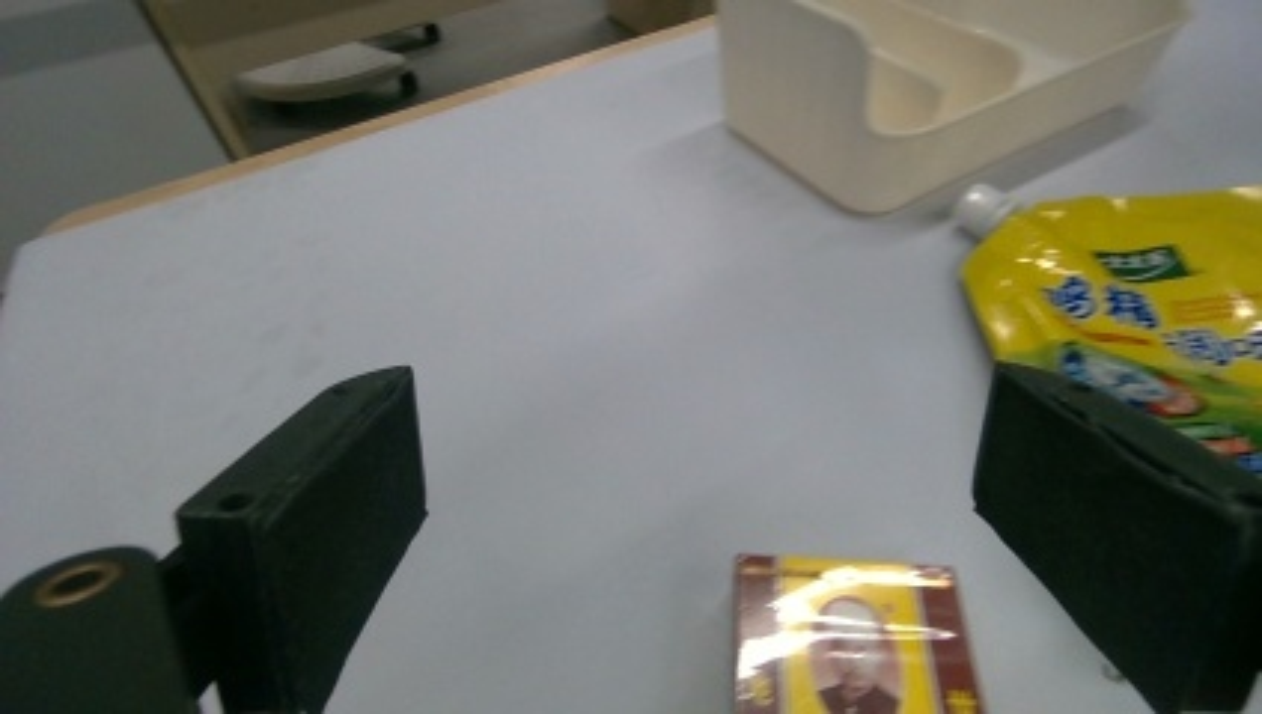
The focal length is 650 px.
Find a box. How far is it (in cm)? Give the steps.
Pixel: (855, 638)
Edges: (733, 633), (965, 633)
Span in pixels = 965 - 733 = 232 px
Actual span: about 5.8 cm
Distance from the camera = focal length * actual span / span in pixels = 650 * 5.8 / 232 = 16.2 cm
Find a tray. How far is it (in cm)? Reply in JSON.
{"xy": [834, 90], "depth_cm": 27.9}
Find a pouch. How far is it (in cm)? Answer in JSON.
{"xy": [1132, 298], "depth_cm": 25.6}
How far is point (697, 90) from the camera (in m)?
0.41
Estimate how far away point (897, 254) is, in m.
0.30
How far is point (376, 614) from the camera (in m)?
0.20
